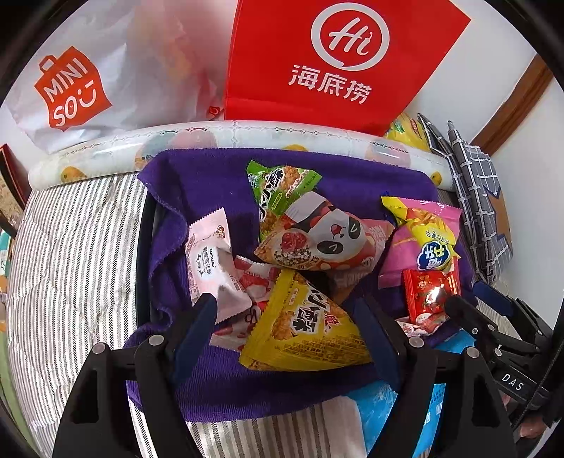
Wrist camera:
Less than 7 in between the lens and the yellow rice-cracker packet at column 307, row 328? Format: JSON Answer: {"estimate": true}
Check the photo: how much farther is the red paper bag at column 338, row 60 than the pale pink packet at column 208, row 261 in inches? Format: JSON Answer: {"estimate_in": 1.1}
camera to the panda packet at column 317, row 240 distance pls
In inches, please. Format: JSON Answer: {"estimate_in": 5.2}
